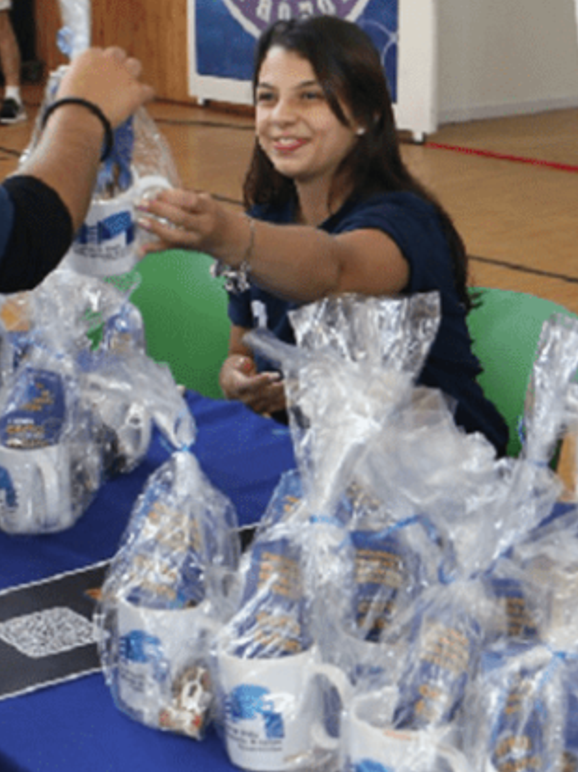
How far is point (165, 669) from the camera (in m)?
1.48
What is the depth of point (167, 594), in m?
1.51
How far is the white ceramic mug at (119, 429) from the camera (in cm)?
218.0
